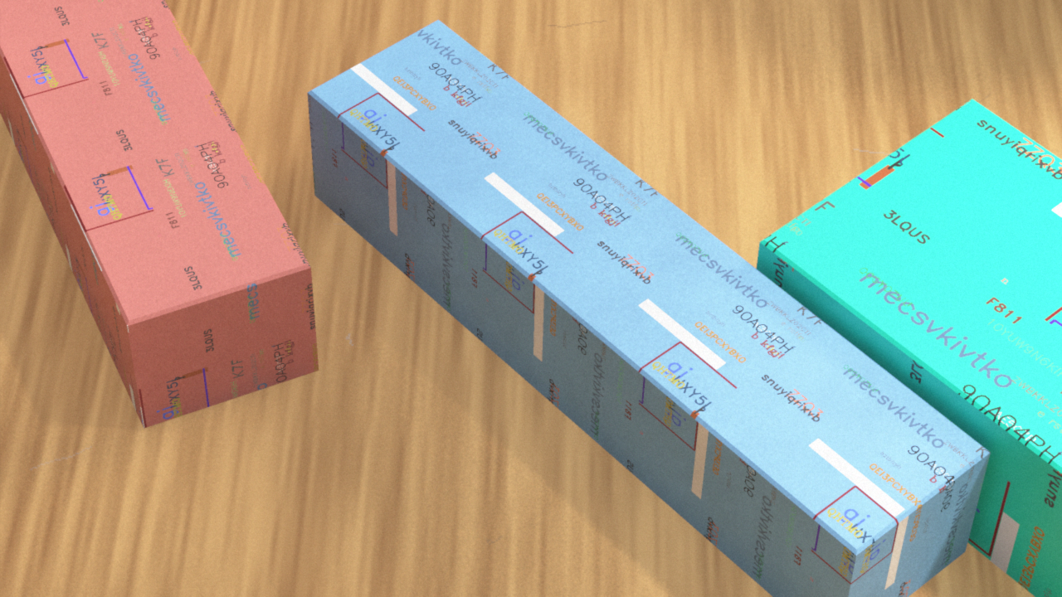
### Tell me how far into the scene the box at 644,327 sits, measured from the camera. (Unit: cm)
The depth is 57.2 cm.

### If I'm looking through this camera, how far away is point 134,437 (cm)?
Maybe 59.8 cm.

### How far away does point 741,72 sit from the point where this was shot (cm)?
Maybe 69.3 cm.

### How far does the camera sit from point 528,294 (cm)?
About 58.7 cm from the camera.

### Please report the distance between the lens and point 153,32. (Unit: cm)
Point 153,32 sits about 64.0 cm away.

### Under 90 cm from the camera, point 41,426? Return a boolean.
True

### Tell me if point 777,397 is beyond 43 cm from the camera. Return a boolean.
True

### Work out how far point 166,197 is from the camera's viewpoint. (Unit: cm)
I'd estimate 59.9 cm.

